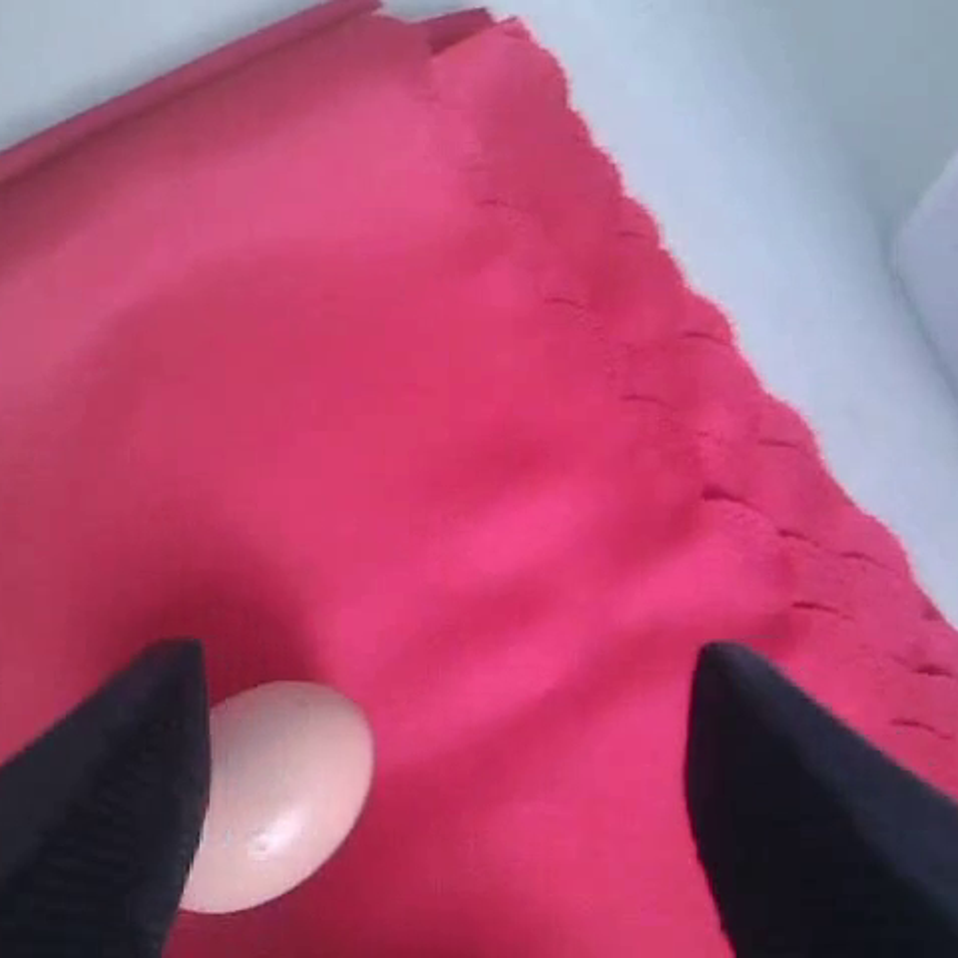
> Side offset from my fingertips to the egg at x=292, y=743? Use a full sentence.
The lateral offset of the egg at x=292, y=743 from the gripper fingertips is 3.5 cm to the left.
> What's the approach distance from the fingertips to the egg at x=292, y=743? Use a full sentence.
Counting only the direction the gripper points, the egg at x=292, y=743 is ahead of the jaw tips by 8.1 cm.
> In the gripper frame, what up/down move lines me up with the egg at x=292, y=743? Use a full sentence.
In gripper coordinates, the vertical correction needed to align with the egg at x=292, y=743 is 6.6 cm down.
